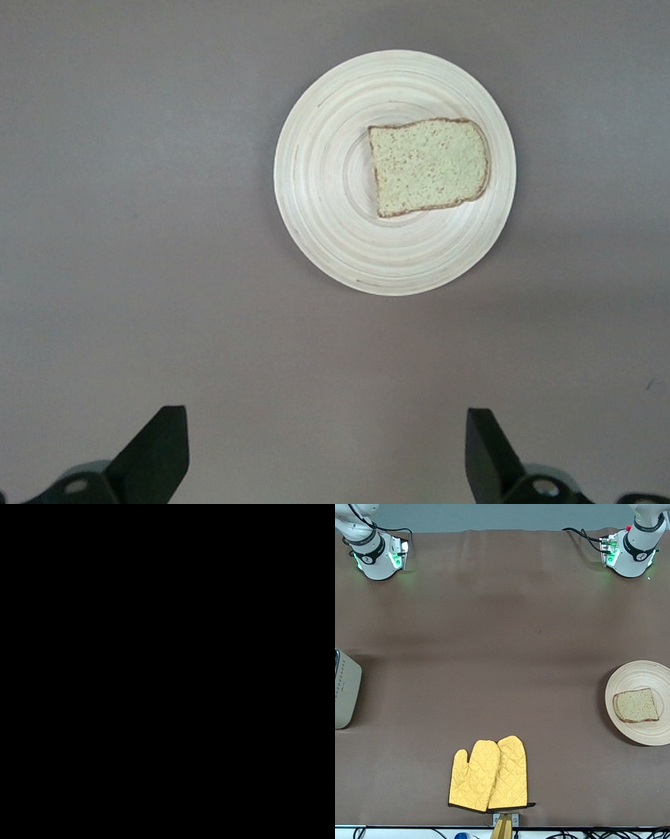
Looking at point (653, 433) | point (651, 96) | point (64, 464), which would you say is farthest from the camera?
point (64, 464)

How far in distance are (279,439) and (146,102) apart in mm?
513

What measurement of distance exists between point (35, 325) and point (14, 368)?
7.9cm

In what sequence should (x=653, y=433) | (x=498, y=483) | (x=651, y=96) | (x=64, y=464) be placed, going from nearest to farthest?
(x=498, y=483)
(x=651, y=96)
(x=653, y=433)
(x=64, y=464)

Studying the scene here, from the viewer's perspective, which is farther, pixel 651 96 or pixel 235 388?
pixel 235 388

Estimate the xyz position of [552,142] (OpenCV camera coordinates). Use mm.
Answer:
(282, -142, 601)

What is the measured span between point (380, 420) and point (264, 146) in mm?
420

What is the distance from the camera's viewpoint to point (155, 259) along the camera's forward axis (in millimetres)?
681

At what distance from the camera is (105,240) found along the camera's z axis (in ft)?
2.25

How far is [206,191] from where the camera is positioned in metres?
0.66

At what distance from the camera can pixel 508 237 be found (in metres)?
0.63

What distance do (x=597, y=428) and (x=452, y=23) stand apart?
587 millimetres

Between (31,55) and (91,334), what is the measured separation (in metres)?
0.39

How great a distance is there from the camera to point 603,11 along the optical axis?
1.866 ft

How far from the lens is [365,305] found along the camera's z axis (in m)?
0.66

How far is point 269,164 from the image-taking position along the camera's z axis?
2.124 feet

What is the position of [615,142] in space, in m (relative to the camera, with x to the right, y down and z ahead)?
(0.360, -0.141, 0.589)

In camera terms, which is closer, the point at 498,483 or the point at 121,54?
the point at 498,483

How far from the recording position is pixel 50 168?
67.6cm

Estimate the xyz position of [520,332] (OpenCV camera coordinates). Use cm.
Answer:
(25.7, 11.0, 64.1)

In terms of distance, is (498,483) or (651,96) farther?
(651,96)

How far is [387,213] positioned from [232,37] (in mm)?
306

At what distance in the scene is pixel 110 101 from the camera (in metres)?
0.65
